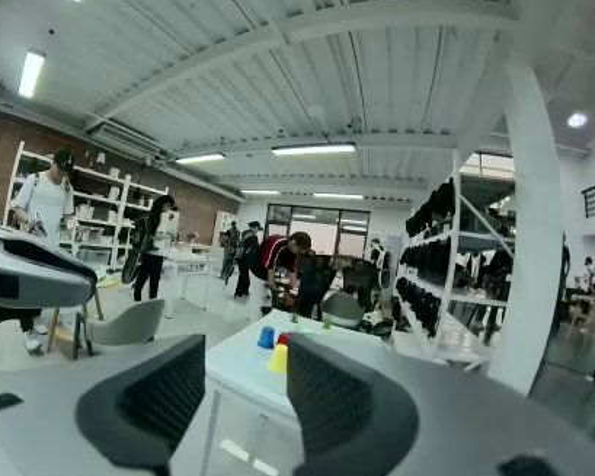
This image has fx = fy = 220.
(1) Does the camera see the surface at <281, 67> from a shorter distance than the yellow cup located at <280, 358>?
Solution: no
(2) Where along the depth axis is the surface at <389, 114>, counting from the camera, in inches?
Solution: Seen from the camera, the surface at <389, 114> lies at a depth of 96.9 in.
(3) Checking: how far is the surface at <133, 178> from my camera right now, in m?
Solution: From where the picture was taken, the surface at <133, 178> is about 3.628 m away.
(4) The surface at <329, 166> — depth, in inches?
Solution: The depth of the surface at <329, 166> is 173.8 in.
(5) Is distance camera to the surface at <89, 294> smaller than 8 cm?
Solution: no
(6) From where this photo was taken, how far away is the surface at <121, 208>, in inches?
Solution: In camera coordinates, the surface at <121, 208> has a depth of 126.5 in.
